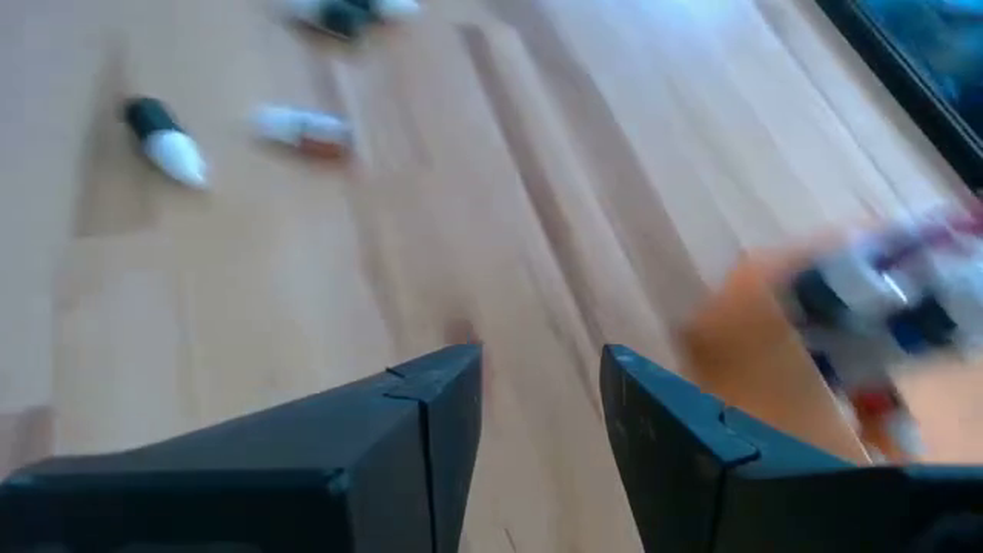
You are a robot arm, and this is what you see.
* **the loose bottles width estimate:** 0.8in.
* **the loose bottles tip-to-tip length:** 2.0in.
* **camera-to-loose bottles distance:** 8.8in.
